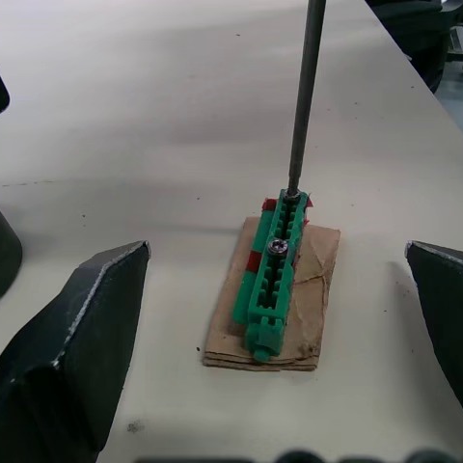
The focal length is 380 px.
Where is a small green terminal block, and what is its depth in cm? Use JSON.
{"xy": [264, 293], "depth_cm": 8.8}
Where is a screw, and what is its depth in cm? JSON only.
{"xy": [278, 246], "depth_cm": 9.3}
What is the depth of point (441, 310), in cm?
8.2
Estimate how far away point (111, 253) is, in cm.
8.8
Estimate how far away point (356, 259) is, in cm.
10.4
